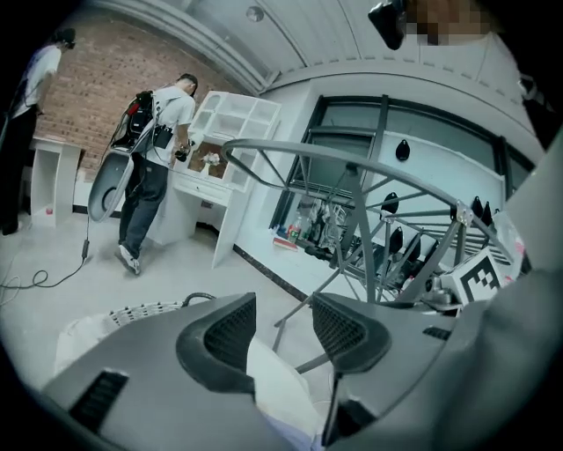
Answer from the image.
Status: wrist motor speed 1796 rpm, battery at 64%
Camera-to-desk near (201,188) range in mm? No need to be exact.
approx. 980 mm
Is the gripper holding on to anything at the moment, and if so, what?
apparently some white, cloth-like material
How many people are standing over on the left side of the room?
There are two people standing on the left side.
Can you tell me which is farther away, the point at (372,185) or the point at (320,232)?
the point at (320,232)
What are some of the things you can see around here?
people, white desks, a brick wall, a metal frame, windows, a cable
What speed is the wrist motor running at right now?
The wrist motor is running at 1796 rpm.
